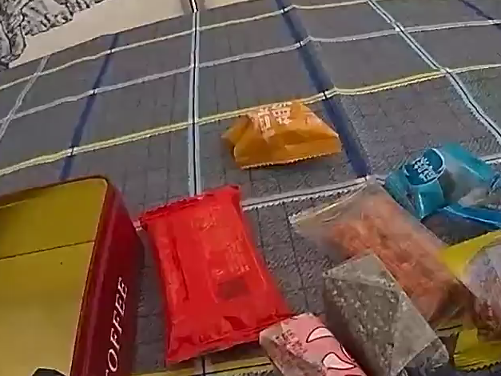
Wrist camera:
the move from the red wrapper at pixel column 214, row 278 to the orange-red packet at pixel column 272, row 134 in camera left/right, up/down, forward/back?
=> 2.6 centimetres to the right; 7.8 centimetres up; 6.1 centimetres forward
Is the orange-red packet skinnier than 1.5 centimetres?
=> Nope
